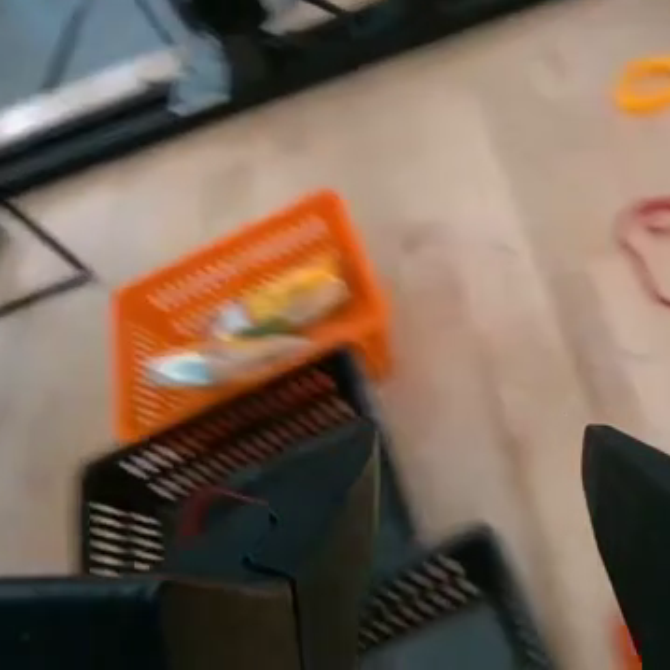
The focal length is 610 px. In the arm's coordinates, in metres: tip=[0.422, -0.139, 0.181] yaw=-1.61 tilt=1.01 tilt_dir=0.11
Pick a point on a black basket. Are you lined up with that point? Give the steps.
Black basket: at (139, 482)
Spot straight below the gripper: (554, 639)
Gap right in the picture ≈ -0.202 m
Gap up in the picture ≈ 0.079 m
Picture right, in the arm's axes = (cos(yaw), sin(yaw)) = (cos(-1.61), sin(-1.61)) = (-0.039, -0.999)
Picture up, in the arm's axes = (-sin(yaw), cos(yaw)) = (0.999, -0.039)
Move = gap right · picture right + gap up · picture up = -0.202 · (-0.039, -0.999) + 0.079 · (0.999, -0.039) = (0.087, 0.199) m
Goal = tip + move = (0.422, -0.139) + (0.087, 0.199) = (0.509, 0.060) m
Length of the move = √(0.087² + 0.199²) = 0.217 m
Lined up (within 0.02 m)? 0.217 ≥ 0.02, so no
